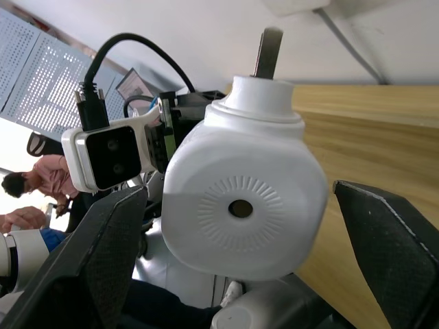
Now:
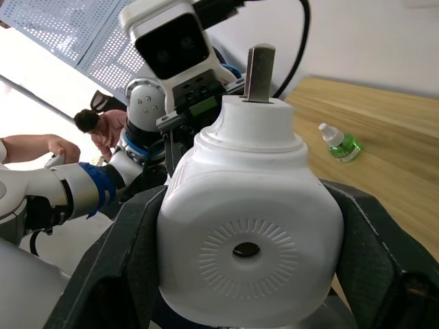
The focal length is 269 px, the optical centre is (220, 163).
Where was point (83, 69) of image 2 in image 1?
[9, 115]
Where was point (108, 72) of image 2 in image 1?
[38, 114]
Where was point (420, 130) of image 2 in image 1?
[324, 114]
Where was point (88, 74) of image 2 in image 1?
[15, 119]
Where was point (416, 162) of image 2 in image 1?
[325, 142]
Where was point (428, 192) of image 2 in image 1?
[338, 166]
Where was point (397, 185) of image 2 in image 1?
hidden
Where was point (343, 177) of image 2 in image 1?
hidden
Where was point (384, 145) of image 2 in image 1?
hidden
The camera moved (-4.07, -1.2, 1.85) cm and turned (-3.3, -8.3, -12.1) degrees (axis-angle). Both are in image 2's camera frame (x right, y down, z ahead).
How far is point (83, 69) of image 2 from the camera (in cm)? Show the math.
In image 1: (9, 115)
Lens distortion: too large to triangulate
Depth by eye ≈ 120.8 cm
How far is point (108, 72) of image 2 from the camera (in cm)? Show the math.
In image 1: (38, 114)
Lens distortion: small
Without the rotation = (38, 114) rotated by (3.3, 8.3, 12.1) degrees = (102, 71)
Parallax in x = 102 − 108 = -6 px, too small to triangulate
Depth by eye ≈ 124.2 cm
